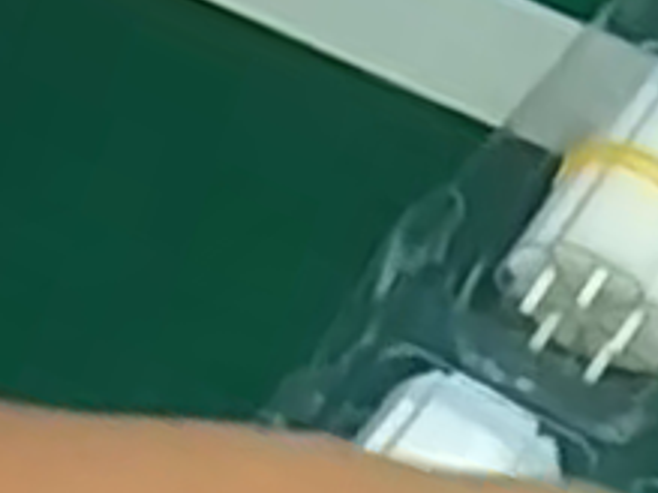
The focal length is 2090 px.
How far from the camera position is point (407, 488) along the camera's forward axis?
0.25 metres

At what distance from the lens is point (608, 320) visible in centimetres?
39.3

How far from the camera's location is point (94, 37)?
49.3 cm

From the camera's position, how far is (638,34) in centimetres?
44.3

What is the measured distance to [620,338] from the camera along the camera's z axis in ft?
1.29

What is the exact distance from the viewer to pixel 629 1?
447 millimetres

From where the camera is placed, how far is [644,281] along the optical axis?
0.39 m

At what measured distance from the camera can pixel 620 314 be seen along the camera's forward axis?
39.2 centimetres
